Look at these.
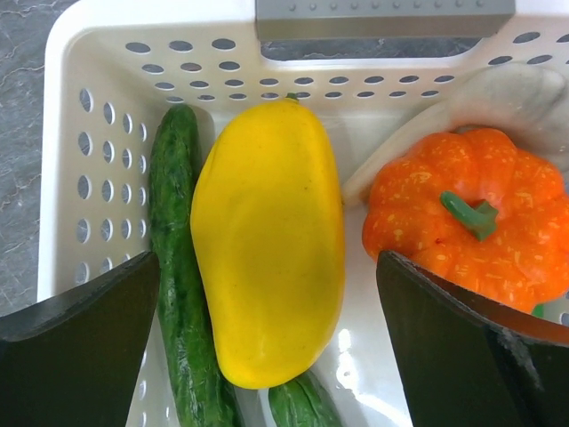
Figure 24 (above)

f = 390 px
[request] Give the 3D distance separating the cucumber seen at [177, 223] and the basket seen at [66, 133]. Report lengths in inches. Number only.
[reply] 2.5
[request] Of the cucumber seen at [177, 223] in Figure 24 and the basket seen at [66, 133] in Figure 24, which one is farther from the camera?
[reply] cucumber
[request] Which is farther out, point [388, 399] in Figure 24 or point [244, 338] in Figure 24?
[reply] point [388, 399] in Figure 24
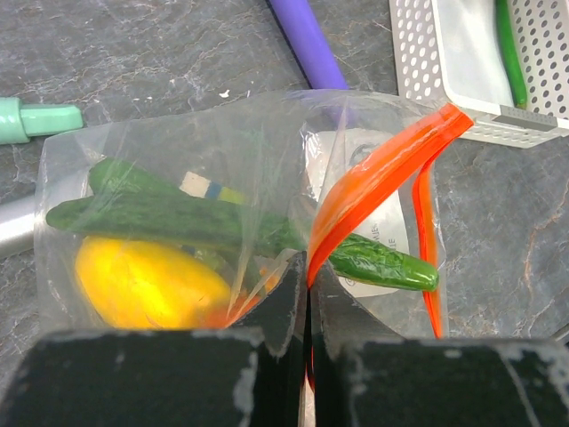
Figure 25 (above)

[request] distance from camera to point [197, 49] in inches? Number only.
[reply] 14.3
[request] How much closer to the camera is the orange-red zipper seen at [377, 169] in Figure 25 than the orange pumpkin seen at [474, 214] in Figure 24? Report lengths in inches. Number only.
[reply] 1.0
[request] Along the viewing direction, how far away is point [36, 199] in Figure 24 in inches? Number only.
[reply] 7.8
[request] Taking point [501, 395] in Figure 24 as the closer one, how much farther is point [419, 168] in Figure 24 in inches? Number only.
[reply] 3.1
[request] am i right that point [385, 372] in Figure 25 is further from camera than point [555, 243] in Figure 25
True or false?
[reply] false
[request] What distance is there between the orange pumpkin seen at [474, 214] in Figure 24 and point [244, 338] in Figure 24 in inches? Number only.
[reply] 3.8
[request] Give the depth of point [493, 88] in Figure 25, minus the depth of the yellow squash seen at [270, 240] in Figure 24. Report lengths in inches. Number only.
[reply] 12.8
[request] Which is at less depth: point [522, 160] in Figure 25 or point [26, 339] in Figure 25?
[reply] point [26, 339] in Figure 25
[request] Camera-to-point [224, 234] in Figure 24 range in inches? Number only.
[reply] 5.9
